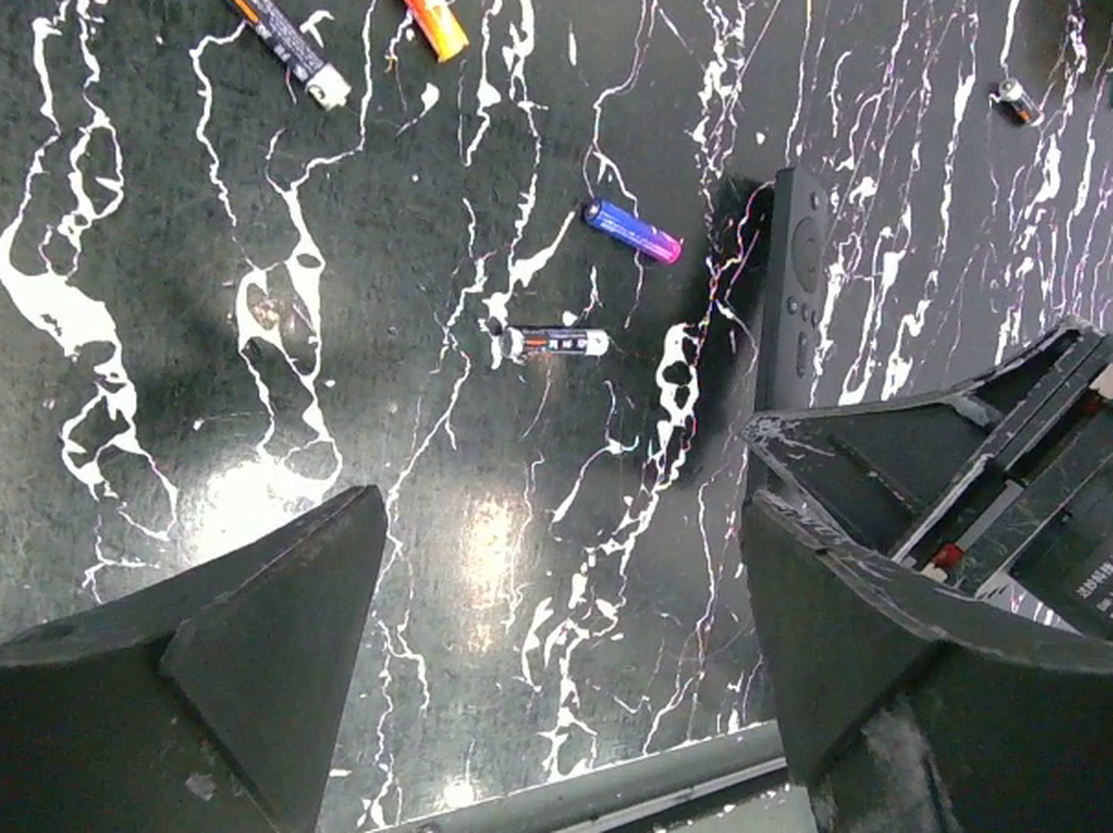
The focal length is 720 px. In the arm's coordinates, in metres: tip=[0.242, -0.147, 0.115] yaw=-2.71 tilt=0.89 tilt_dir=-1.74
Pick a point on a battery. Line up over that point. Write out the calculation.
Battery: pixel (598, 214)
Where the gripper would land: (374, 422)
Offset right in the image ≈ 0.082 m
Offset up in the image ≈ 0.071 m
Image right, in the arm's axes = (cos(yaw), sin(yaw)) = (cos(-2.71), sin(-2.71)) = (-0.908, -0.418)
Image up, in the arm's axes = (-sin(yaw), cos(yaw)) = (0.418, -0.908)
Move = offset right × image right + offset up × image up = 0.082 × (-0.908, -0.418) + 0.071 × (0.418, -0.908) = (-0.045, -0.099) m
New position = tip + move = (0.242, -0.147) + (-0.045, -0.099) = (0.197, -0.246) m
Distance to move = √((-0.045)² + (-0.099)²) = 0.109 m
Lined up already (within 0.02 m)? 0.109 ≥ 0.02, so no
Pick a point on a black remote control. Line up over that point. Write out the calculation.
Black remote control: pixel (795, 278)
Where the gripper would land: (374, 422)
Offset right in the image ≈ 0.177 m
Offset up in the image ≈ 0.050 m
Image right, in the arm's axes = (cos(yaw), sin(yaw)) = (cos(-2.71), sin(-2.71)) = (-0.908, -0.418)
Image up, in the arm's axes = (-sin(yaw), cos(yaw)) = (0.418, -0.908)
Move = offset right × image right + offset up × image up = 0.177 × (-0.908, -0.418) + 0.050 × (0.418, -0.908) = (-0.140, -0.119) m
New position = tip + move = (0.242, -0.147) + (-0.140, -0.119) = (0.102, -0.266) m
Distance to move = √((-0.140)² + (-0.119)²) = 0.184 m
Lined up already (within 0.02 m)? 0.184 ≥ 0.02, so no
